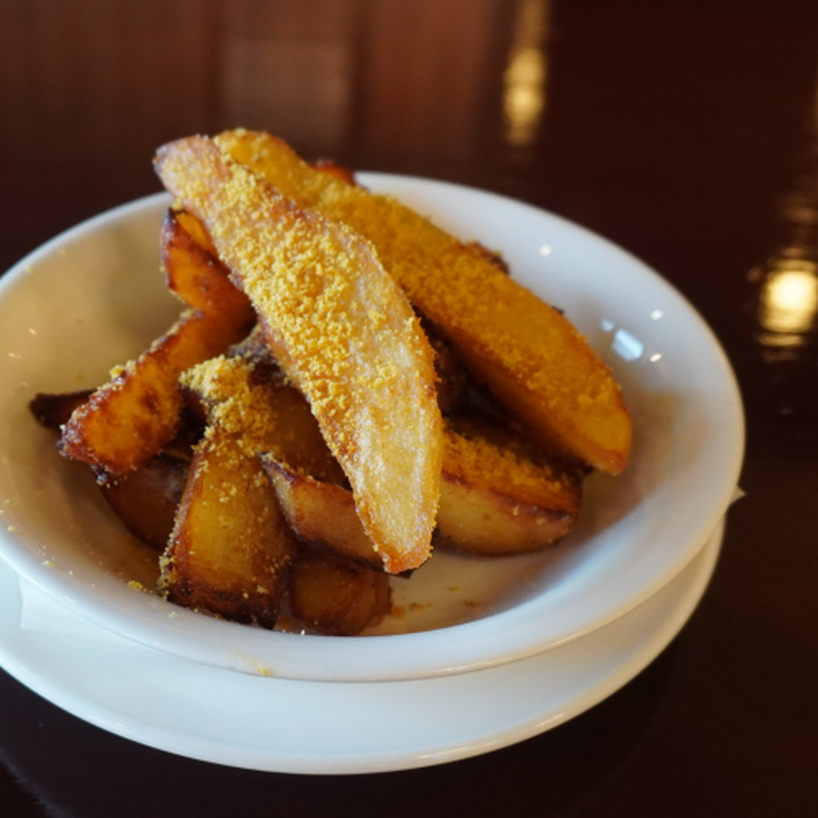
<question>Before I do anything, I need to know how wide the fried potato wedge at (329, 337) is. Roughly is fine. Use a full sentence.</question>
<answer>The estimated width of the fried potato wedge at (329, 337) is 1 inch.</answer>
